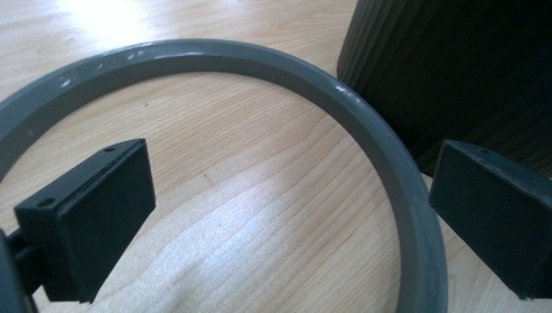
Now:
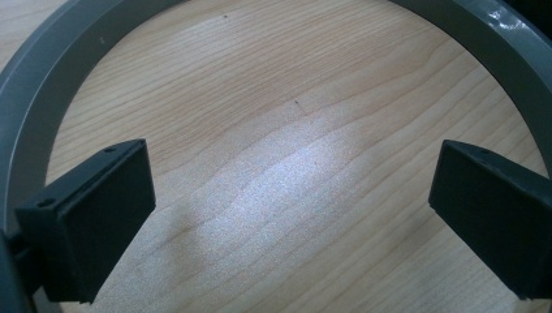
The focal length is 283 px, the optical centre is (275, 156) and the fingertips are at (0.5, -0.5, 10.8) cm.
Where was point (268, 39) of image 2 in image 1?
[183, 123]
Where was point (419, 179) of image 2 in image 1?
[303, 230]
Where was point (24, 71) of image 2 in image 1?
out of view
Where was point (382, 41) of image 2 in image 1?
[275, 119]
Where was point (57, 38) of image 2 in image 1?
out of view
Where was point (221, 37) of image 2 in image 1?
[143, 122]
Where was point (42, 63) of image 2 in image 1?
out of view
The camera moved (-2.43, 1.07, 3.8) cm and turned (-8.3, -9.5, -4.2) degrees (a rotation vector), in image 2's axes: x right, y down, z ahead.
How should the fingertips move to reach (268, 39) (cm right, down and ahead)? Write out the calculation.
In image 1: (183, 123)
Lens distortion: small
Corrected for the turn = (183, 123) rotated by (8.3, 9.5, 4.2) degrees = (235, 78)
Shift in y = 78 - 39 = 39 px
Pixels from centre = 78 - 156 = -78 px
Depth = (focal length * move down - pixels from centre * move ahead) / shift = (283 * 1.07 - (-78) * 3.8) / 39 = (302.81 - (-296.4)) / 39 = 599.21 / 39 = 15.4 cm
Right of the camera = (x - centre x) * depth / focal length = (268 - 275) * 15.4 / 283 = -0.4 cm
Down from the camera = (y - centre y) * depth / focal length = (39 - 156) * 15.4 / 283 = -6.4 cm
From the fingertips = (right, down, depth) - fingertips = (-0.4, -6.4, 15.4) - (0.5, -0.5, 10.8) = (-0.9, -5.9, 4.6) cm
Would the fingertips close on that exact spot? no
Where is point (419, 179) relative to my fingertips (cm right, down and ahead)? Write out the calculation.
In image 1: (303, 230)
Lens distortion: small
Corrected for the turn = (303, 230) rotated by (8.3, 9.5, 4.2) degrees = (346, 193)
Shift in x = 346 - 419 = -73 px
Pixels from centre = 346 - 275 = 71 px
Depth = (focal length * move right - pixels from centre * move ahead) / shift = (283 * (-2.43) - 71 * 3.8) / (-73) = (-687.69 - 269.8) / (-73) = -957.49 / (-73) = 13.1 cm
Right of the camera = (x - centre x) * depth / focal length = (419 - 275) * 13.1 / 283 = 6.7 cm
Down from the camera = (y - centre y) * depth / focal length = (179 - 156) * 13.1 / 283 = 1.1 cm
From the fingertips = (right, down, depth) - fingertips = (6.7, 1.1, 13.1) - (0.5, -0.5, 10.8) = (6.2, 1.6, 2.3) cm
Would the fingertips close on that exact spot? no
